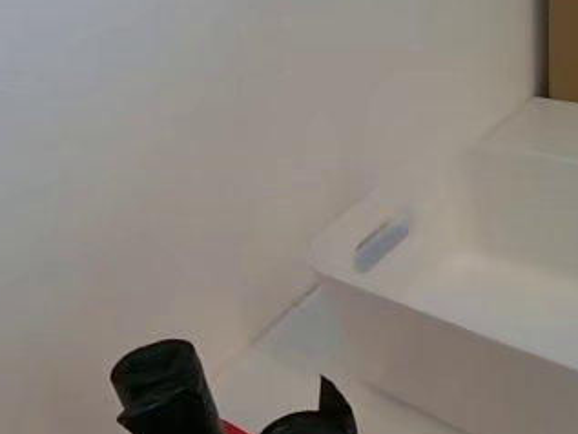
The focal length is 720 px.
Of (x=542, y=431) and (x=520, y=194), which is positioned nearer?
(x=542, y=431)

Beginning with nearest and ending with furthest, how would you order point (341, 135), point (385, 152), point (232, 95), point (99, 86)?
point (99, 86), point (232, 95), point (341, 135), point (385, 152)

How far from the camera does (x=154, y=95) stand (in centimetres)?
50.5

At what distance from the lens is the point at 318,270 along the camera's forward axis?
0.509 metres

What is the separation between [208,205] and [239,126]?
66 millimetres

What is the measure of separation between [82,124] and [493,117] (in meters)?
0.537

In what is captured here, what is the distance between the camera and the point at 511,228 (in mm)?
614

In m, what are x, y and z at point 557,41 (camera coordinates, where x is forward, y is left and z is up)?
(0.845, -0.314, 0.206)

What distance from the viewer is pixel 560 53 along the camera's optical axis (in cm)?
85.0

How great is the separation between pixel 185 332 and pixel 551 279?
31.0 centimetres

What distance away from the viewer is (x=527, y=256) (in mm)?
616

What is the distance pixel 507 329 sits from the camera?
578 millimetres

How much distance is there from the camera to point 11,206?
447 mm

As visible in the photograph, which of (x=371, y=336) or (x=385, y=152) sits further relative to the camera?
(x=385, y=152)

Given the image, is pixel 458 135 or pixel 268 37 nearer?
pixel 268 37

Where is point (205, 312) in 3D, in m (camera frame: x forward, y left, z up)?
(0.587, 0.068, -0.079)

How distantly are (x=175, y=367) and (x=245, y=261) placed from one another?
23.2cm

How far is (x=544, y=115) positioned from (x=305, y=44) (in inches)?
15.19

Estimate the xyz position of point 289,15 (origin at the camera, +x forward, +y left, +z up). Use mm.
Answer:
(582, 0, 161)

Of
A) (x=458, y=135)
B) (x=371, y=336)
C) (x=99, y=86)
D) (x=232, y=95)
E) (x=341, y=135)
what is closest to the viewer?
(x=99, y=86)

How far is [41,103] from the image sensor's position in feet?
1.467

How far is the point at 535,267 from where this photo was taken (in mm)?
615

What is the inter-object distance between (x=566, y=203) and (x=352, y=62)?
0.223 m
